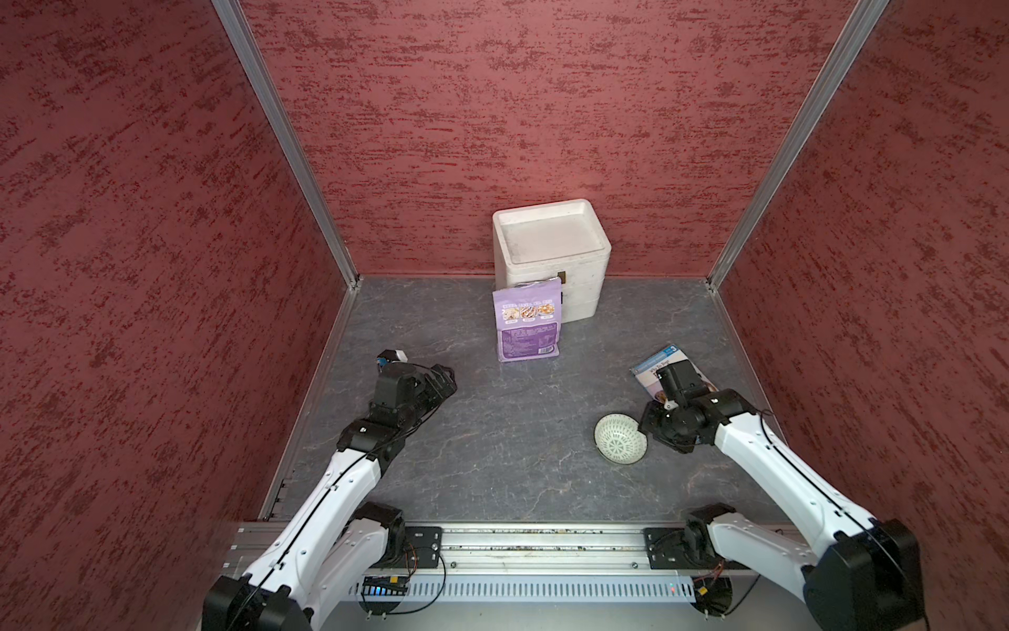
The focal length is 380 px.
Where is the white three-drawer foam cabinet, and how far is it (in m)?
(570, 242), 0.989 m
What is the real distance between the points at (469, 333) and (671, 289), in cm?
65.4
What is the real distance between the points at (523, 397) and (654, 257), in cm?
61.9
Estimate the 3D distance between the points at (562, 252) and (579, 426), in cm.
43.0
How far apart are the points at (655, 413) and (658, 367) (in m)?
0.28
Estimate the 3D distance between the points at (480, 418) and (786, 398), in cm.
76.5
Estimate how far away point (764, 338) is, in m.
1.03
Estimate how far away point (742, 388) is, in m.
1.00
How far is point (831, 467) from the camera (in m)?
0.81
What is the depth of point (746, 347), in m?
1.12
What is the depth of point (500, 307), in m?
0.93
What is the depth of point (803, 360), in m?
0.90
